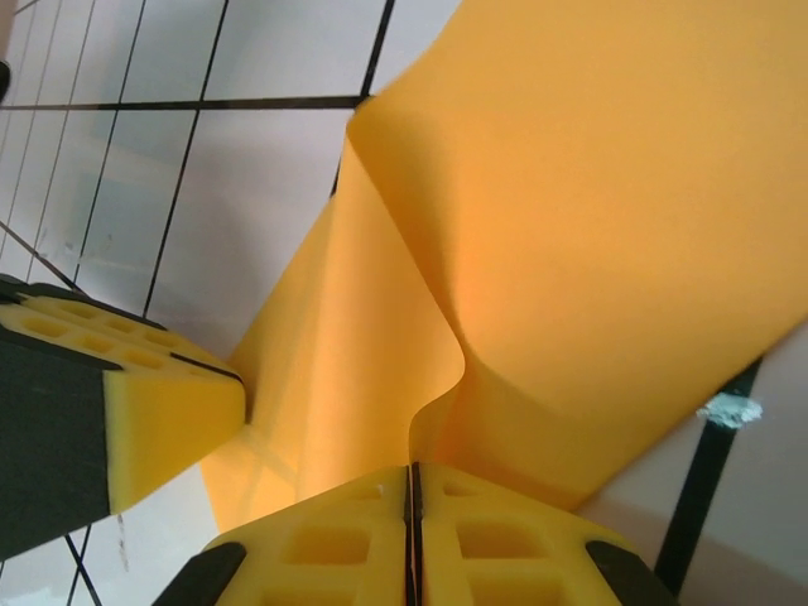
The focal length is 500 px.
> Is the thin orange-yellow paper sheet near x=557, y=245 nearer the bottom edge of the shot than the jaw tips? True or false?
False
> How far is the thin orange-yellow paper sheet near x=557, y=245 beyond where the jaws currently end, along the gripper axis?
0.6 inches
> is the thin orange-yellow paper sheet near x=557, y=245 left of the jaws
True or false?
False
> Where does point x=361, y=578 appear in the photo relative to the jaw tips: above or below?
Below
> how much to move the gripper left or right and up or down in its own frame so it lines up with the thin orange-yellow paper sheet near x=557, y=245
Right 1.0 inches; up 1.7 inches
